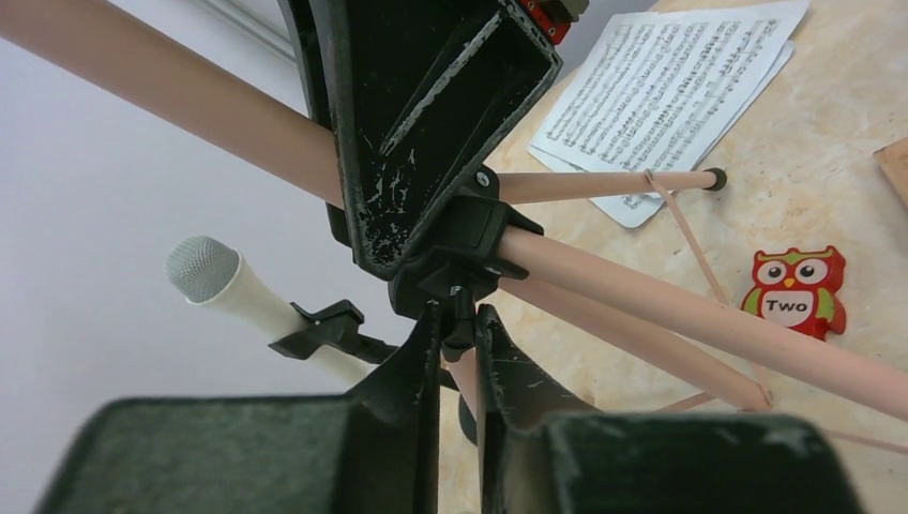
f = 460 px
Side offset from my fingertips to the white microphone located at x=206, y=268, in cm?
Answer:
Left: 17.7 centimeters.
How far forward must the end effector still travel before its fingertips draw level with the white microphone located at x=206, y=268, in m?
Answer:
0.117 meters.
